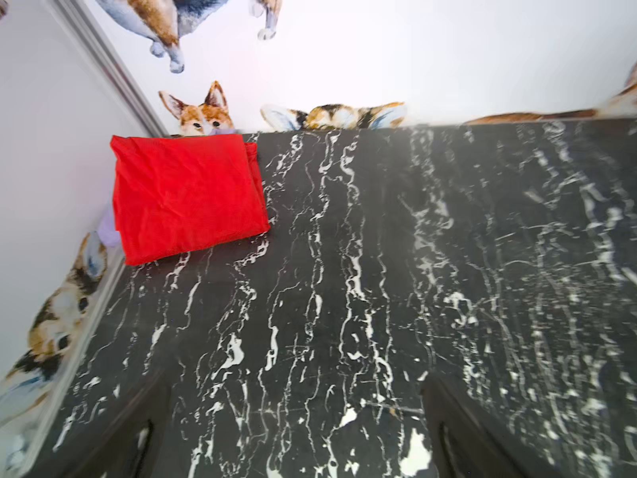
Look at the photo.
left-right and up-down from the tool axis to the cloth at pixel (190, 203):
Left by 17.4 cm, down by 6.7 cm.
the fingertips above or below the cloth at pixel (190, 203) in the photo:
Below.
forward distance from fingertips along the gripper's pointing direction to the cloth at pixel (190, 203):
34.5 cm.
